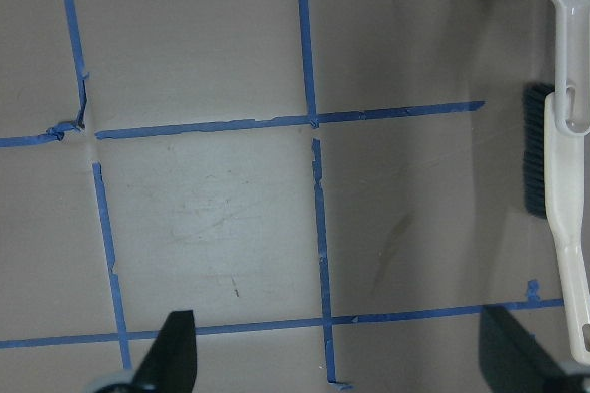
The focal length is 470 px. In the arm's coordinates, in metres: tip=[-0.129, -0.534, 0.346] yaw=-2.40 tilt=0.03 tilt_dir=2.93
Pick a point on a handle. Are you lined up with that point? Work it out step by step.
Handle: pixel (574, 34)
Where the gripper would land: (305, 162)
Offset right in the image ≈ 0.244 m
Offset up in the image ≈ 0.123 m
Image right, in the arm's axes = (cos(yaw), sin(yaw)) = (cos(-2.40), sin(-2.40)) = (-0.737, -0.675)
Image up, in the arm's axes = (-sin(yaw), cos(yaw)) = (0.675, -0.737)
Move = offset right × image right + offset up × image up = 0.244 × (-0.737, -0.675) + 0.123 × (0.675, -0.737) = (-0.097, -0.255) m
New position = tip + move = (-0.129, -0.534) + (-0.097, -0.255) = (-0.226, -0.789) m
Distance to move = √((-0.097)² + (-0.255)²) = 0.273 m
Lined up (within 0.02 m)? 0.273 ≥ 0.02, so no
